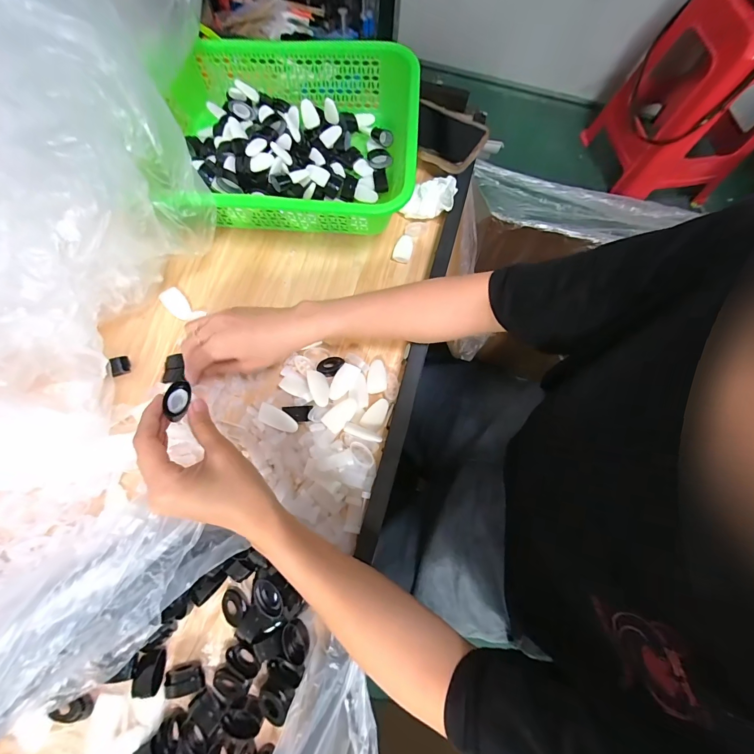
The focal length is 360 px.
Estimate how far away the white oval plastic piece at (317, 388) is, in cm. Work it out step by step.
Opposite edges: (312, 369), (323, 407)
Actual span ≈ 4.4 cm
Span in the image = √((323 - 312)² + (407 - 369)²) = 40 px
Distance = focal length × actual span / span in the image = 360 × 4.4 / 40 = 39.6 cm
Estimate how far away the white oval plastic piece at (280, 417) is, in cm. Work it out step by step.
Opposite edges: (258, 410), (298, 428)
Actual span ≈ 4.8 cm
Span in the image = √((298 - 258)² + (428 - 410)²) = 44 px
Distance = focal length × actual span / span in the image = 360 × 4.8 / 44 = 39.3 cm
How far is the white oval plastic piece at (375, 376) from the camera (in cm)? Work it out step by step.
Opposite edges: (376, 358), (378, 393)
Actual span ≈ 4.2 cm
Span in the image = √((378 - 376)² + (393 - 358)²) = 35 px
Distance = focal length × actual span / span in the image = 360 × 4.2 / 35 = 43.2 cm
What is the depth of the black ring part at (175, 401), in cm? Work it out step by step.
Opposite edges: (183, 379), (169, 421)
Actual span ≈ 3.8 cm
Span in the image = √((183 - 169)² + (421 - 379)²) = 44 px
Distance = focal length × actual span / span in the image = 360 × 3.8 / 44 = 31.1 cm
